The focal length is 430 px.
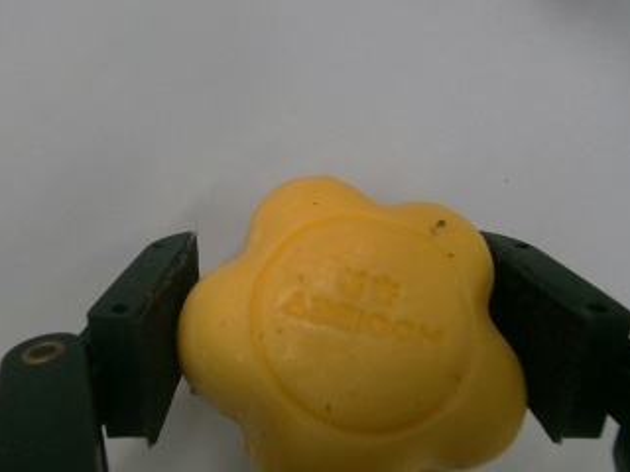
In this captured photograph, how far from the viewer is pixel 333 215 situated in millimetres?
79

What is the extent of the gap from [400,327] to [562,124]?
11.8cm

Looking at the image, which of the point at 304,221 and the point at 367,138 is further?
the point at 367,138

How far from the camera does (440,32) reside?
154 mm

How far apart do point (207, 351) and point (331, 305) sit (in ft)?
0.073

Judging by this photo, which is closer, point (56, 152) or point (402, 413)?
point (402, 413)

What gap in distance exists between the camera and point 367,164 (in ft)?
0.448

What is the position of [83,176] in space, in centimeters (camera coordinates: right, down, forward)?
(-7.0, -1.8, 12.5)

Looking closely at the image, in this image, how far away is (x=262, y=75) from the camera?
141 millimetres

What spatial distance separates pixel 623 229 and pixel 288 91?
116mm

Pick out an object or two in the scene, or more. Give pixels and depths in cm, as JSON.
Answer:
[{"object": "yellow flower-shaped soap bar", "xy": [355, 329], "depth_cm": 6.9}]

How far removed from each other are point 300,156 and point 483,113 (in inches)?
2.53

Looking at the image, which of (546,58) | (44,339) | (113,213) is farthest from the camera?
(546,58)

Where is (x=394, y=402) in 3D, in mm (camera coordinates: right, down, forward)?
(12, 26, 67)

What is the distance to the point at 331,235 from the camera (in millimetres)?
75

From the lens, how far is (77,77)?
134mm

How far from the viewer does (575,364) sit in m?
0.070

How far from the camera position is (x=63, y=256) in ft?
0.389
